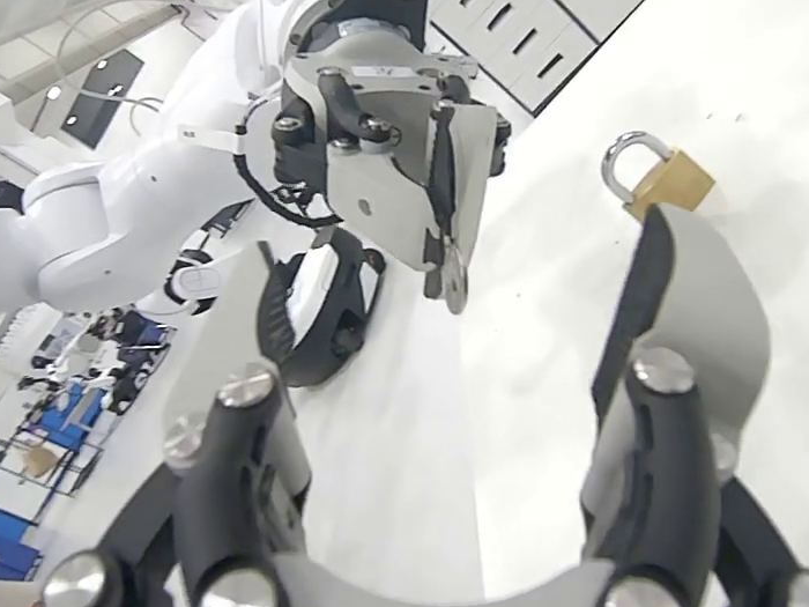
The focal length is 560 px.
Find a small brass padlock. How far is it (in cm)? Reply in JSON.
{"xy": [676, 179], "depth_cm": 30.5}
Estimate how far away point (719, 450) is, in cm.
7.7
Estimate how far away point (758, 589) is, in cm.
6.5
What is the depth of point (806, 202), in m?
0.254
